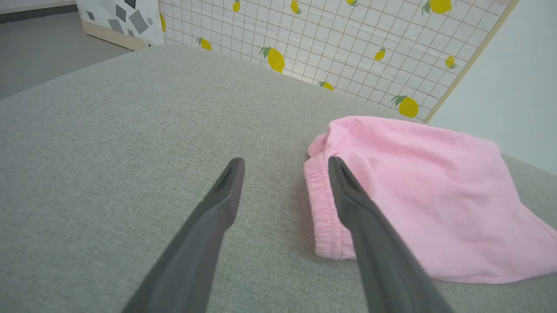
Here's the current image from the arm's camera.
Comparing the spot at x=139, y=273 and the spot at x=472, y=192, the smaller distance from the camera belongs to the spot at x=139, y=273.
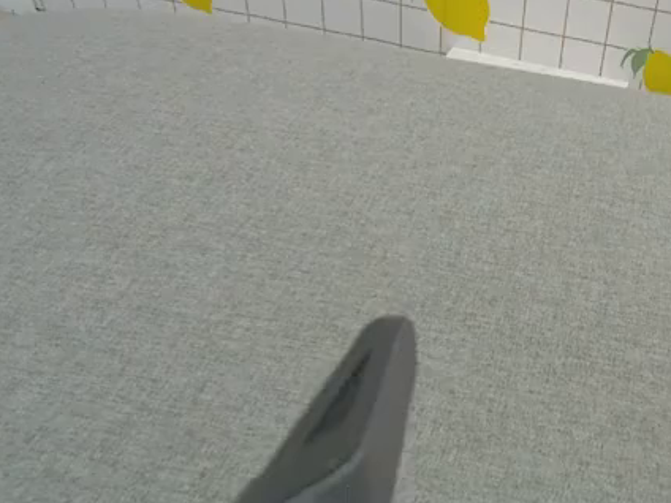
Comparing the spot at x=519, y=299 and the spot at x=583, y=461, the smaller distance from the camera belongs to the spot at x=583, y=461.
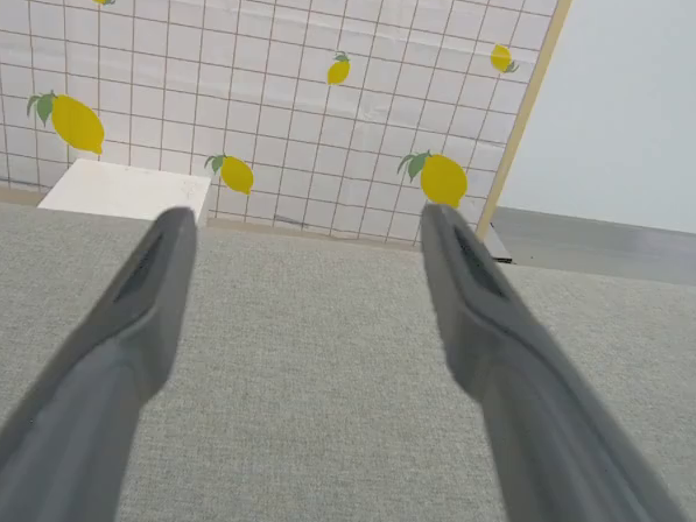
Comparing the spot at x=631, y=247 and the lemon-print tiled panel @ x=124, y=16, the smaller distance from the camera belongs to the lemon-print tiled panel @ x=124, y=16.
